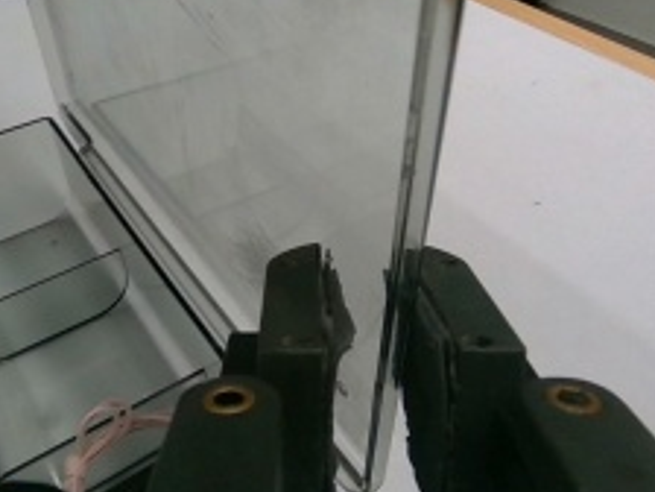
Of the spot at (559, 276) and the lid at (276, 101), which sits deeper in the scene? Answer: the spot at (559, 276)
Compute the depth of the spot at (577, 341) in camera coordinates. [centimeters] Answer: 21.1 cm
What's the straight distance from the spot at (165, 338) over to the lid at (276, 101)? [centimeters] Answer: 13.8 cm
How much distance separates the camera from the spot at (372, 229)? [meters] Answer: 0.081 m
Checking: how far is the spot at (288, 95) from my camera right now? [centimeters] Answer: 8.7 cm
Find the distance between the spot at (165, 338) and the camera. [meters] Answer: 0.210 m
